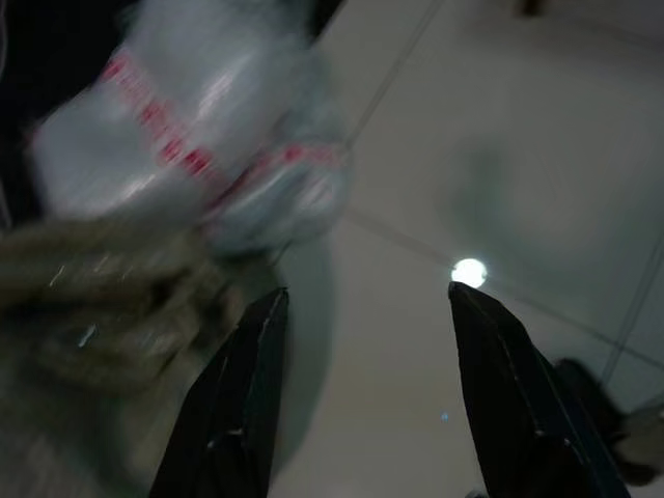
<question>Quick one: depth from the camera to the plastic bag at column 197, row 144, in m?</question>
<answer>0.580 m</answer>
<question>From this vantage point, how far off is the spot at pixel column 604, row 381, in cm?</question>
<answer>62.8 cm</answer>
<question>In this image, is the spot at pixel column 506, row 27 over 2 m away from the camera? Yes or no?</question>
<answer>No</answer>
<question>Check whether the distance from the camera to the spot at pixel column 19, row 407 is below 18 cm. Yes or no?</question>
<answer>No</answer>
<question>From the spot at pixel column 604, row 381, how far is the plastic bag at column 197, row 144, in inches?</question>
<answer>26.7 in</answer>
